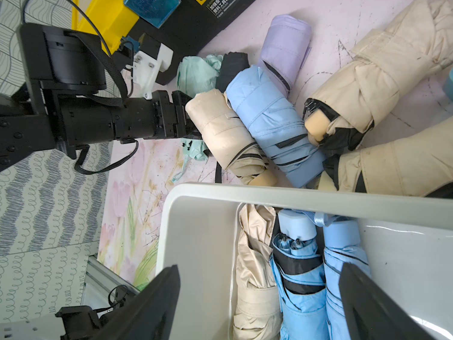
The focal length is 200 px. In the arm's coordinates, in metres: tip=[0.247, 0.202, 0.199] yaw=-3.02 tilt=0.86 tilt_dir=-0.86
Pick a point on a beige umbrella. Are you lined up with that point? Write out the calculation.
Beige umbrella: pixel (401, 54)
Going straight down, the gripper lands at: (328, 241)
Error right in the image ≈ 0.079 m
Error up in the image ≈ 0.164 m
Image right, in the arm's axes = (cos(yaw), sin(yaw)) = (cos(-3.02), sin(-3.02)) = (-0.993, -0.121)
Image up, in the arm's axes = (-sin(yaw), cos(yaw)) = (0.121, -0.993)
Move = error right × image right + error up × image up = 0.079 × (-0.993, -0.121) + 0.164 × (0.121, -0.993) = (-0.059, -0.172) m
Target = tip + move = (0.247, 0.202) + (-0.059, -0.172) = (0.188, 0.030) m
Distance to move = √((-0.059)² + (-0.172)²) = 0.182 m
Lined up (within 0.02 m)? 0.182 ≥ 0.02, so no
